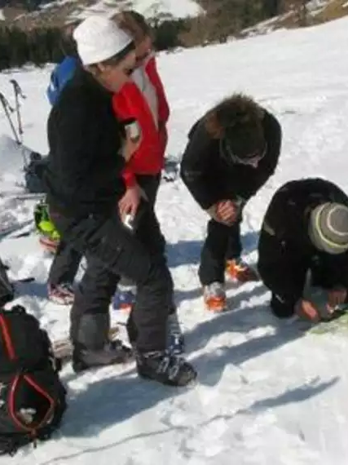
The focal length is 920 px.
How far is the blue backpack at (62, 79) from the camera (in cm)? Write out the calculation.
Edge pixels: (77, 57), (48, 102)
Physical span ≈ 33.1 cm
Apparent span = √((77 - 48)² + (102 - 57)²) = 54 px
Distance = focal length · physical span / apparent span = 920 · 33.1 / 54 = 563.9 cm
